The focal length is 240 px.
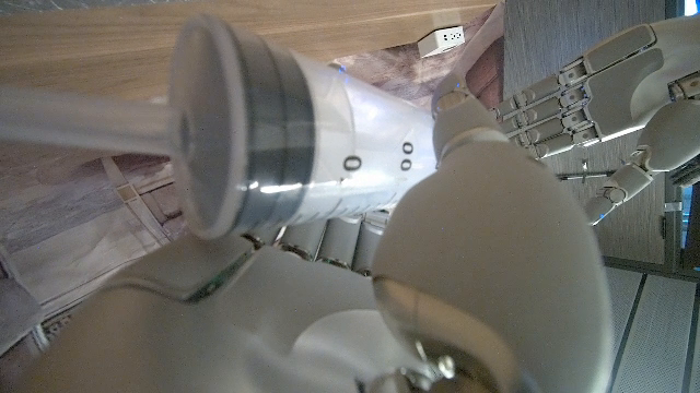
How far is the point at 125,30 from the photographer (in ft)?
0.836

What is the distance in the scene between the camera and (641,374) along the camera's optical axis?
110.1cm

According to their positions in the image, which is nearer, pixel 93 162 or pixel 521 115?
pixel 521 115

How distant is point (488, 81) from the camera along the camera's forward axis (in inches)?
34.73

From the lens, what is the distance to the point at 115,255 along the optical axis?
16.89 inches

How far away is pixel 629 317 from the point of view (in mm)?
1333

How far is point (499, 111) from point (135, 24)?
41.2 centimetres

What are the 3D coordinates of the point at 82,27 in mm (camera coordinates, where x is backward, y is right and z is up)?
(-232, -257, 155)

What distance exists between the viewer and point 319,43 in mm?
476

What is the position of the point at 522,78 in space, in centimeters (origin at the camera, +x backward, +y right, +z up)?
(-158.8, 109.1, 76.4)

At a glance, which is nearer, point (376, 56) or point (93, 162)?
point (93, 162)

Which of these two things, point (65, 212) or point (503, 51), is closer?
point (65, 212)

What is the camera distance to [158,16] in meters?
0.254

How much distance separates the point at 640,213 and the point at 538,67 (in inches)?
40.63

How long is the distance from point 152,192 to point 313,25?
1.213 feet

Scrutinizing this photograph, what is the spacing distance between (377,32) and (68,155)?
0.589 metres

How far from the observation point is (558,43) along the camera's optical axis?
4.655 feet
